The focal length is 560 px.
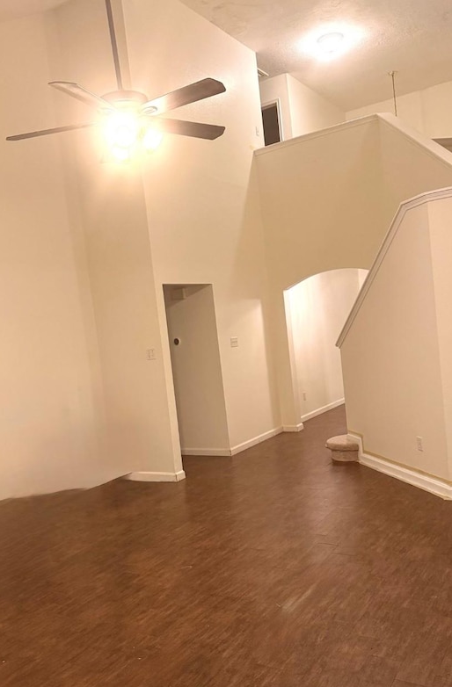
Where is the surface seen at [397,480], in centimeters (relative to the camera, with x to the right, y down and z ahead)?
(156, 126, 501)

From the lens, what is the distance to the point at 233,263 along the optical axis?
721 cm

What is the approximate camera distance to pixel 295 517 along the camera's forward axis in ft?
14.6

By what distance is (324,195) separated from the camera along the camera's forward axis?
7269 millimetres

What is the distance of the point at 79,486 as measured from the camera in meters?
6.03

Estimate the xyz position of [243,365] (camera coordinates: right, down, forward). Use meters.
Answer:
(0.22, 0.28, 7.19)

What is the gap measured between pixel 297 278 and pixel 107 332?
2.73 meters

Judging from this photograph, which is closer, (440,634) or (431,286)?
(440,634)

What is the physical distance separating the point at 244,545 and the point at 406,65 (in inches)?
339

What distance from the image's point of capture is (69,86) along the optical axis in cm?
340

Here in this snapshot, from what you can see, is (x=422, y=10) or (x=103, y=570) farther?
(x=422, y=10)

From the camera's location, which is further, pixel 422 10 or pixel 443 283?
pixel 422 10

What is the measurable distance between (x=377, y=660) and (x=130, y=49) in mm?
5853

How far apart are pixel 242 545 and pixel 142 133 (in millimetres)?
3074

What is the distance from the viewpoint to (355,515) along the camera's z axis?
4.31 meters

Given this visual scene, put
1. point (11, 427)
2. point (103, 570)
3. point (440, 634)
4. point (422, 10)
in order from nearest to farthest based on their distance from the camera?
point (440, 634), point (103, 570), point (11, 427), point (422, 10)

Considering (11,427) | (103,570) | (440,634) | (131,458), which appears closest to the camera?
(440,634)

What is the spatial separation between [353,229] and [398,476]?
11.0 ft

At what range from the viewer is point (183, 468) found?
6541mm

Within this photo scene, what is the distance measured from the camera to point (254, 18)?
732 centimetres

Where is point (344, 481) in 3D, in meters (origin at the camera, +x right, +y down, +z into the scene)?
(1.12, 1.32, 5.22)

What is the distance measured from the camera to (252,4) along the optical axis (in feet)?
23.0

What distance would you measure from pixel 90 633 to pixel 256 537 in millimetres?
1483
